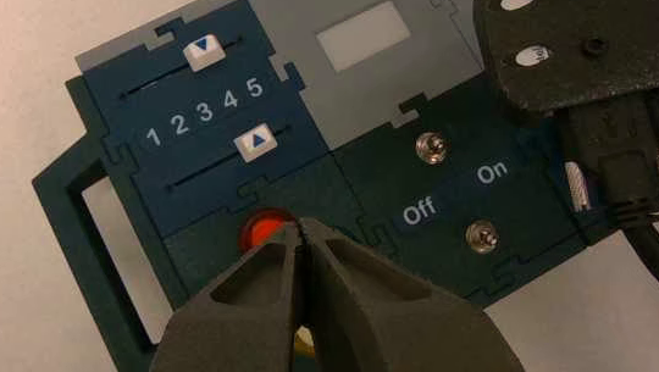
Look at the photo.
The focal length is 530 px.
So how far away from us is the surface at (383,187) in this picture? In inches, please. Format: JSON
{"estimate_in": 11.3}
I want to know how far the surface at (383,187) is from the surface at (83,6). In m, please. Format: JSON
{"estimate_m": 0.252}
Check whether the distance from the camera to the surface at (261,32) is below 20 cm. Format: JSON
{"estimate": false}
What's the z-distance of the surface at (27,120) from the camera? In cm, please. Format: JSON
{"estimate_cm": 34.1}
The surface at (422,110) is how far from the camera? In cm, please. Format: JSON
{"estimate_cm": 29.7}
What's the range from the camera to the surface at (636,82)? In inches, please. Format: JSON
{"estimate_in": 5.3}
